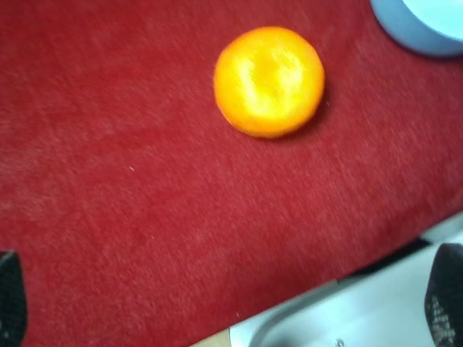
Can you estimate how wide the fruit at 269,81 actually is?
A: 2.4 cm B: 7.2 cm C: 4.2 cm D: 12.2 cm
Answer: B
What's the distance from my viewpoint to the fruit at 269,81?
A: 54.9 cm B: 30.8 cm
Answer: B
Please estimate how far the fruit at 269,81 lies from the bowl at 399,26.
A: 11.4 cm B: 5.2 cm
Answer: A
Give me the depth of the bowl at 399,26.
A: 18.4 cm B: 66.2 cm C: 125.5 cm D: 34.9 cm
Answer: D
